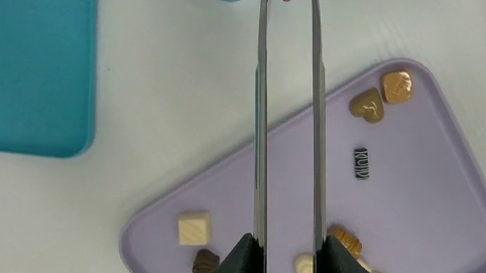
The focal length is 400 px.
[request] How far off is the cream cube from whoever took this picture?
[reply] ~33.3 cm
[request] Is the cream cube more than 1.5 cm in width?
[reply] yes
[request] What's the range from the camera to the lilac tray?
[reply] ~36.2 cm
